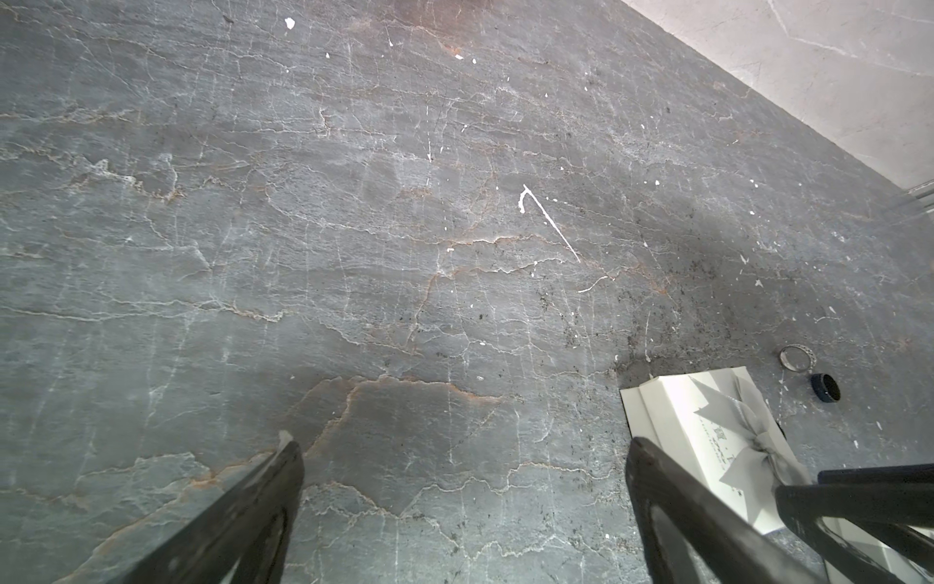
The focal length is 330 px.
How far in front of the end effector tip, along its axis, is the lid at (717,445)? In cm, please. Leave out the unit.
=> 5.7
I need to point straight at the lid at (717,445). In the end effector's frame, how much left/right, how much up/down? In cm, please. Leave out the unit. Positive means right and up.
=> [+13.6, -6.7]
